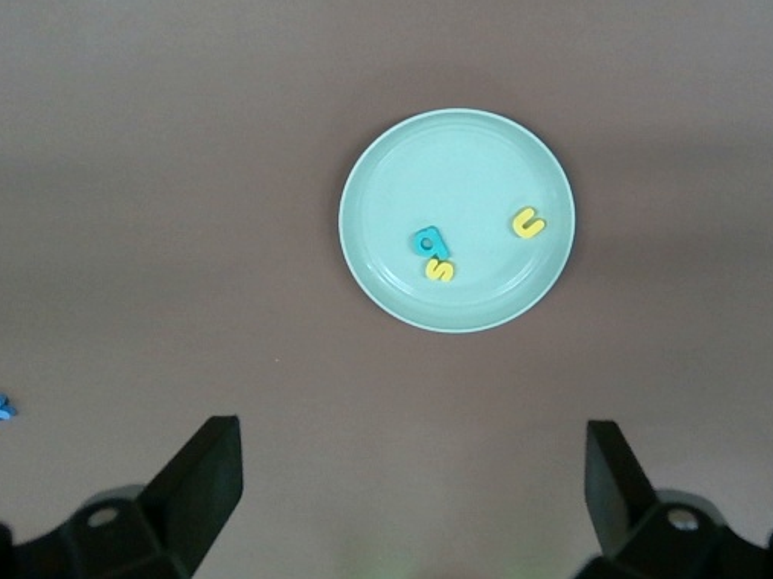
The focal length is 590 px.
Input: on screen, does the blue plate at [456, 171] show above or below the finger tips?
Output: above
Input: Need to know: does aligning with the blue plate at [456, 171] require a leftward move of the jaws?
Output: no
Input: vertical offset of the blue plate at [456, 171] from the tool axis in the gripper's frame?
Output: 6.0 cm up
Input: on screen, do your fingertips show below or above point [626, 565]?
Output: above
